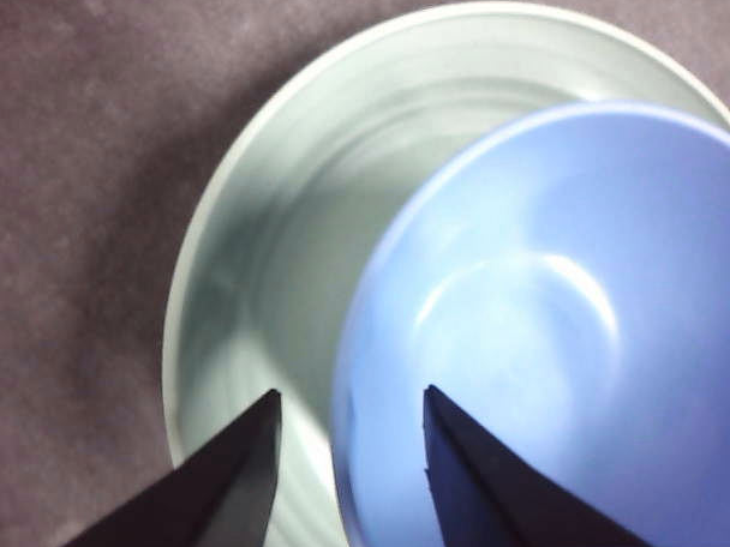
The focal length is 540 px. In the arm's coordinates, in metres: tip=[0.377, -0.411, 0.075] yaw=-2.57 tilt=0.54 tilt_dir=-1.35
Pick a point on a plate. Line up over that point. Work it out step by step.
Plate: pixel (295, 206)
Where the gripper would land: (349, 399)
Gap right in the image ≈ -0.012 m
Gap up in the image ≈ 0.054 m
Image right, in the arm's axes = (cos(yaw), sin(yaw)) = (cos(-2.57), sin(-2.57)) = (-0.841, -0.541)
Image up, in the arm's axes = (-sin(yaw), cos(yaw)) = (0.541, -0.841)
Move = gap right · image right + gap up · image up = -0.012 · (-0.841, -0.541) + 0.054 · (0.541, -0.841) = (0.039, -0.039) m
New position = tip + move = (0.377, -0.411) + (0.039, -0.039) = (0.416, -0.450) m
Length of the move = √(0.039² + (-0.039)²) = 0.055 m
Lined up before the move (within 0.02 m)? 0.055 ≥ 0.02, so no
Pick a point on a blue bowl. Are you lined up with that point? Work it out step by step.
Blue bowl: pixel (546, 284)
Where the gripper would land: (349, 399)
Gap right in the image ≈ 0.067 m
Gap up in the image ≈ 0.032 m
Image right, in the arm's axes = (cos(yaw), sin(yaw)) = (cos(-2.57), sin(-2.57)) = (-0.841, -0.541)
Image up, in the arm's axes = (-sin(yaw), cos(yaw)) = (0.541, -0.841)
Move = gap right · image right + gap up · image up = 0.067 · (-0.841, -0.541) + 0.032 · (0.541, -0.841) = (-0.039, -0.063) m
New position = tip + move = (0.377, -0.411) + (-0.039, -0.063) = (0.338, -0.474) m
Length of the move = √((-0.039)² + (-0.063)²) = 0.074 m
Lined up (within 0.02 m)? 0.074 ≥ 0.02, so no
